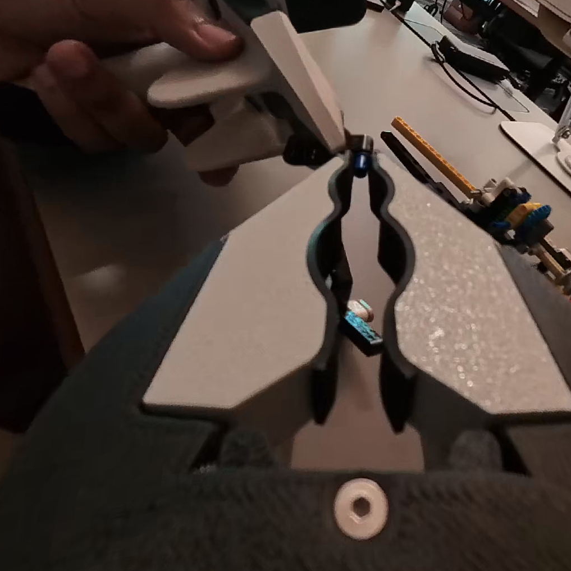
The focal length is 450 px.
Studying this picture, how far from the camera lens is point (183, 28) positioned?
16.7 centimetres

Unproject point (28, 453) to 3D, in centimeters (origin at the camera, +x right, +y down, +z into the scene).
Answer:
(-3.2, 2.0, 7.1)

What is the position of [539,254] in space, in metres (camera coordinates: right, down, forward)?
(0.173, -0.022, 0.284)

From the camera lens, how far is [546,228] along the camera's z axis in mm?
280

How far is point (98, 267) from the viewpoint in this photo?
0.684ft

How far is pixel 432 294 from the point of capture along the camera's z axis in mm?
81

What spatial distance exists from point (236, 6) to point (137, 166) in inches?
4.37

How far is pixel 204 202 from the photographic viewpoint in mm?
252

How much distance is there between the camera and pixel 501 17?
64.87 inches

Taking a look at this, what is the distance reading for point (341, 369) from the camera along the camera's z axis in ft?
0.725

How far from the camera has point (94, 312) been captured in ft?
0.644

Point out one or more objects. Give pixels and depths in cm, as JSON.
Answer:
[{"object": "yellow beam", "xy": [431, 153], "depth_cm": 34.4}, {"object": "partly built model", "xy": [518, 217], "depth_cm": 28.3}]
